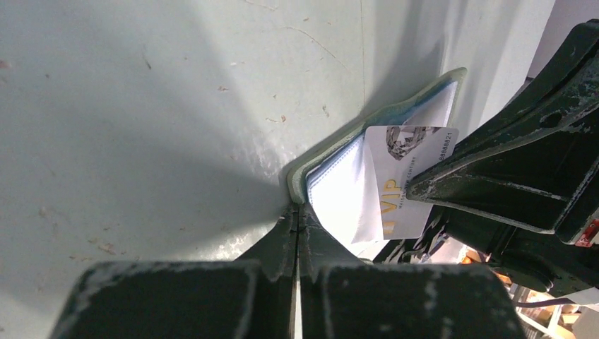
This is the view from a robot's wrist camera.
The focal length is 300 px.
Operator: Which one is deeper in the image, the spot at pixel (366, 128) or the spot at pixel (6, 241)?
Robot: The spot at pixel (366, 128).
Operator: What distance is the spot at pixel (63, 104) from the camera at?
Robot: Approximately 6.8 centimetres.
Operator: Is the spot at pixel (325, 233) nearer than 20 centimetres to the camera or not? Yes or no?
Robot: Yes.
Operator: How far from the camera would you say the spot at pixel (193, 232) is?
Robot: Approximately 11.2 centimetres.
Operator: Find the distance between the spot at pixel (442, 204) and the camera.
Robot: Approximately 18.7 centimetres.
Operator: Give me the direct distance from the spot at pixel (325, 233) to the spot at pixel (359, 119).
Robot: Approximately 8.3 centimetres.
Operator: From the spot at pixel (193, 232), how far is the spot at pixel (442, 204)?
Robot: Approximately 14.7 centimetres.
